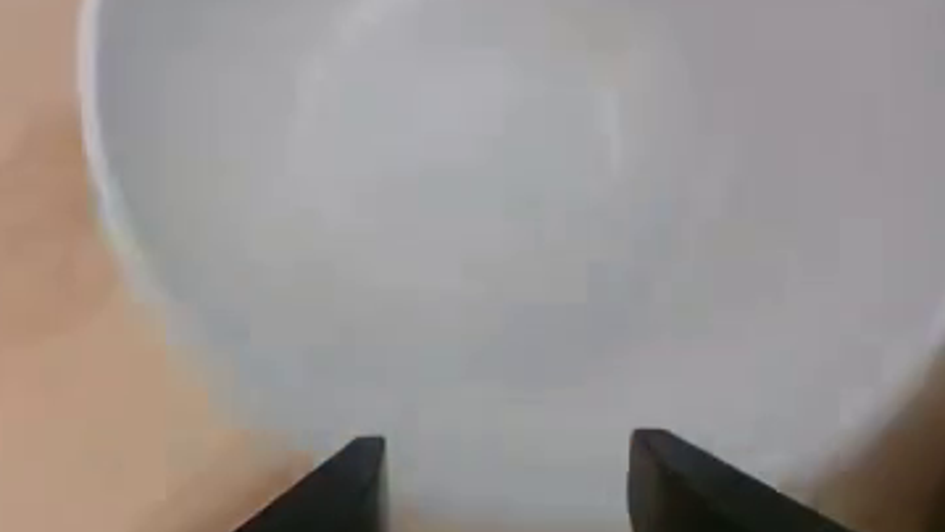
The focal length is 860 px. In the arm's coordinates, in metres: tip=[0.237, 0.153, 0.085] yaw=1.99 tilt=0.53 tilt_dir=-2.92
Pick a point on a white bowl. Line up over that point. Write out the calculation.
White bowl: at (543, 98)
Where the gripper would land: (425, 471)
Gap right in the picture ≈ 0.031 m
Gap up in the picture ≈ 0.094 m
Picture right, in the arm's axes = (cos(yaw), sin(yaw)) = (cos(1.99), sin(1.99)) = (-0.407, 0.913)
Picture up, in the arm's axes = (-sin(yaw), cos(yaw)) = (-0.913, -0.407)
Move = gap right · picture right + gap up · picture up = 0.031 · (-0.407, 0.913) + 0.094 · (-0.913, -0.407) = (-0.098, -0.010) m
New position = tip + move = (0.237, 0.153) + (-0.098, -0.010) = (0.139, 0.143) m
Length of the move = √((-0.098)² + (-0.010)²) = 0.099 m
Lined up to begin with (within 0.02 m)? 0.099 ≥ 0.02, so no
